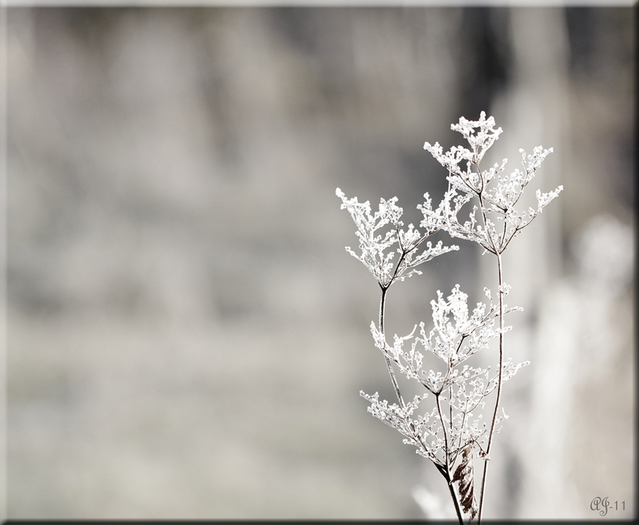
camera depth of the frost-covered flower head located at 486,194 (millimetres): 289
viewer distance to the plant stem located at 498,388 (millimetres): 282
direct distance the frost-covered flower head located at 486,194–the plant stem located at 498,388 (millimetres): 116
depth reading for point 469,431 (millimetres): 290
